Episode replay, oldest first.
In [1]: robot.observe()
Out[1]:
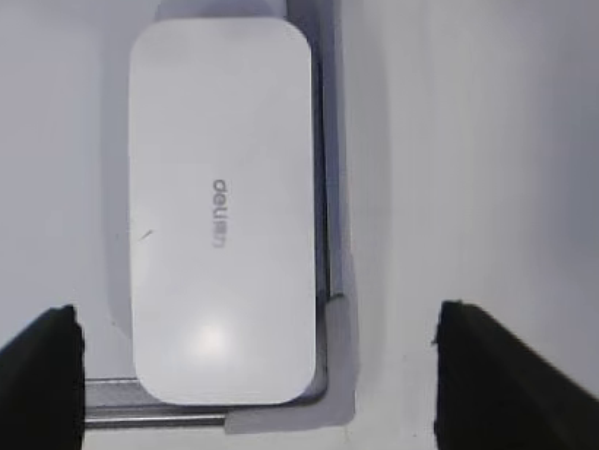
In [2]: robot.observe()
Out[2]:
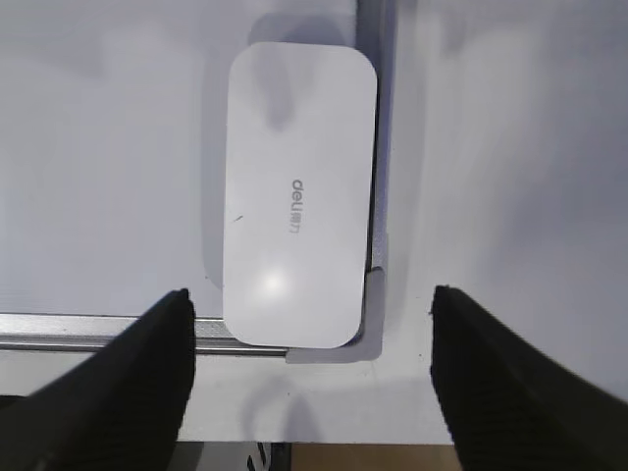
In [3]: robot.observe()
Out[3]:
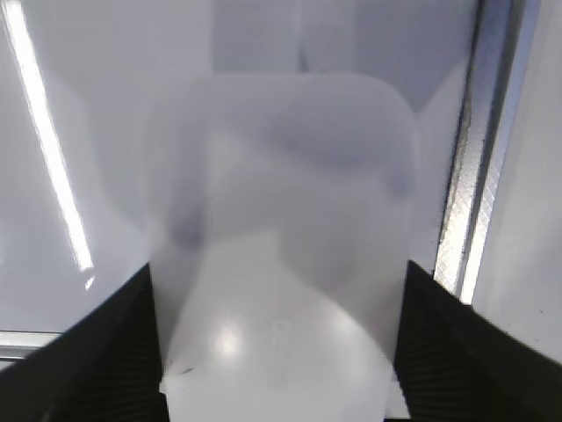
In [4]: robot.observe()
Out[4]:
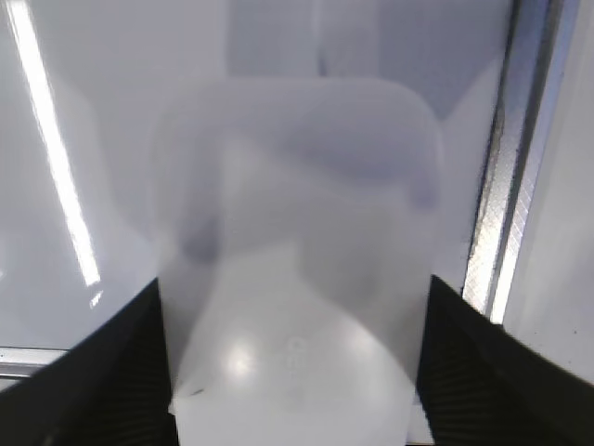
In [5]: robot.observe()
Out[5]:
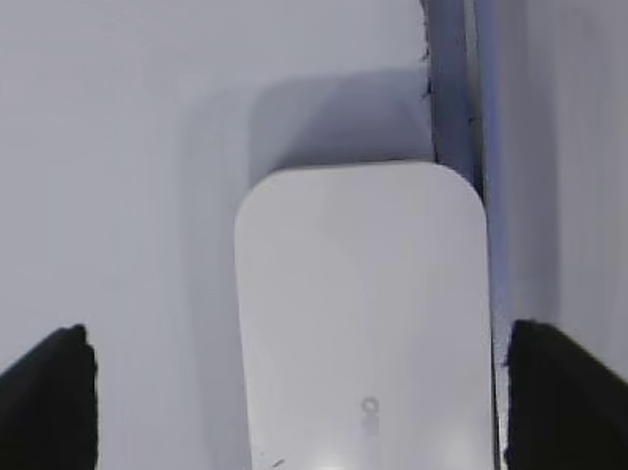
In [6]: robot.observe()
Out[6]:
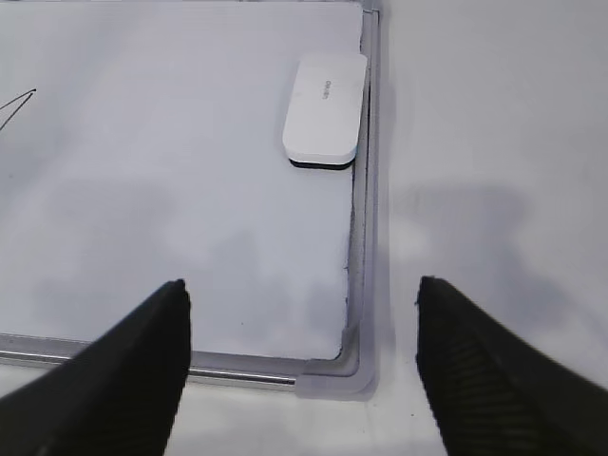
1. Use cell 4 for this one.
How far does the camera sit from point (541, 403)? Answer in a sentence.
From the look of it, point (541, 403) is 0.066 m from the camera.
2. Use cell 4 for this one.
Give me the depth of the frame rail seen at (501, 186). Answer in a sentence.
Seen from the camera, the frame rail seen at (501, 186) lies at a depth of 0.167 m.
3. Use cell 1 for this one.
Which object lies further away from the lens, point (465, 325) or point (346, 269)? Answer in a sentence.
Seen from the camera, of point (465, 325) and point (346, 269) the further one is point (346, 269).
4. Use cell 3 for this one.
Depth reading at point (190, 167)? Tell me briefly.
The camera is separated from point (190, 167) by 0.095 m.
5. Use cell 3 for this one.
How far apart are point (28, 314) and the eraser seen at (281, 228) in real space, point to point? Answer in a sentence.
Measured point to point, point (28, 314) and the eraser seen at (281, 228) are 0.192 m apart.
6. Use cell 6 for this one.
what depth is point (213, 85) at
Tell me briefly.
The camera sees point (213, 85) at a depth of 0.462 m.
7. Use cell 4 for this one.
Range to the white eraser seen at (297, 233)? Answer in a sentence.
Relative to the camera, the white eraser seen at (297, 233) sits at a depth of 0.097 m.
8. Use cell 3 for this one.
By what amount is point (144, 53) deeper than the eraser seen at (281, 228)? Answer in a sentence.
The distance from the camera to point (144, 53) exceeds that to the eraser seen at (281, 228) by 0.059 m.
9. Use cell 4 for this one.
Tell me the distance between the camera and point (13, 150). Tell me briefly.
In camera coordinates, point (13, 150) has a depth of 0.181 m.
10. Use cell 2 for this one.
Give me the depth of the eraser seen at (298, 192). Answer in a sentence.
The distance from the camera to the eraser seen at (298, 192) is 0.200 m.
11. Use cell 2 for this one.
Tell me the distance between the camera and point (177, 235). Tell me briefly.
The camera is separated from point (177, 235) by 0.236 m.
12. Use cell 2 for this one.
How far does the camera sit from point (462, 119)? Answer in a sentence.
Relative to the camera, point (462, 119) sits at a depth of 0.237 m.
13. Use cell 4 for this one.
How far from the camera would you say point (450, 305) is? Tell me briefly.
Along the camera's viewing axis, point (450, 305) is 0.098 m out.
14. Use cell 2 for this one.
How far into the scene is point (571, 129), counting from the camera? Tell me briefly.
In camera coordinates, point (571, 129) has a depth of 0.239 m.
